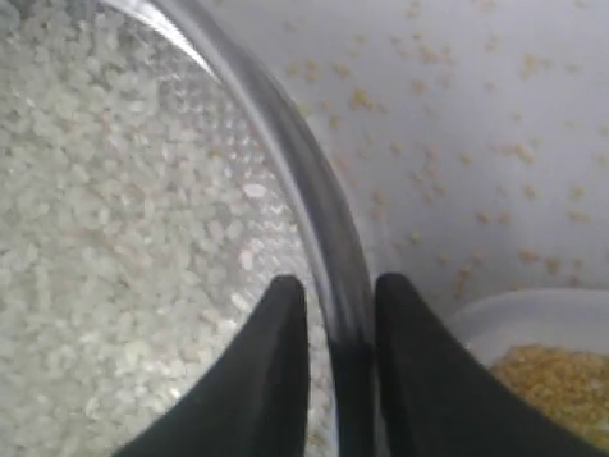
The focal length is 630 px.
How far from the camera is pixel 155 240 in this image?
0.15m

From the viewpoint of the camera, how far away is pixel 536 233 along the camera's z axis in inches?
5.10

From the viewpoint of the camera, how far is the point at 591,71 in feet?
0.42

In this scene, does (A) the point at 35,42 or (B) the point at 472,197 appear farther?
(A) the point at 35,42

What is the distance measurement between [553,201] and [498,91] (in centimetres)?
2.6

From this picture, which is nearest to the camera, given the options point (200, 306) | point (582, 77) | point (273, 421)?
point (273, 421)

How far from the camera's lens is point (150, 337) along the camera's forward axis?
0.502 feet

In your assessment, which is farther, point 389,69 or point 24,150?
point 24,150

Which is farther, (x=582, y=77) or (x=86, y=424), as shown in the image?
(x=86, y=424)

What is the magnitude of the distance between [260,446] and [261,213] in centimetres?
6.8

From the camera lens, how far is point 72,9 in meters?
0.15

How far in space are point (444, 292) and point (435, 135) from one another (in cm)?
3.4

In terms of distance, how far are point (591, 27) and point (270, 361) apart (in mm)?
94

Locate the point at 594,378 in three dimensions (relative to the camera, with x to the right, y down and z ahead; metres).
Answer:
(0.057, 0.029, 0.127)

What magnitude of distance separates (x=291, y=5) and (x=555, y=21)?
58mm

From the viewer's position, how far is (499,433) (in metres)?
0.08

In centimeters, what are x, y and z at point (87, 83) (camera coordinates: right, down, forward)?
(-5.2, -3.5, 15.2)

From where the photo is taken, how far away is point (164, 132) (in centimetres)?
14.9

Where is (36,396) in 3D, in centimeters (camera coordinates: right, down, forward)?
(-6.4, 4.0, 16.0)

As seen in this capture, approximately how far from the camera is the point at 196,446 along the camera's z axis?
7.1cm

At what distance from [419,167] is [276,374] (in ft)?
0.20

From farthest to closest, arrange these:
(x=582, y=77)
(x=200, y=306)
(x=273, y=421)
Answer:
1. (x=200, y=306)
2. (x=582, y=77)
3. (x=273, y=421)

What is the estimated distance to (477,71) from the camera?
0.433 ft
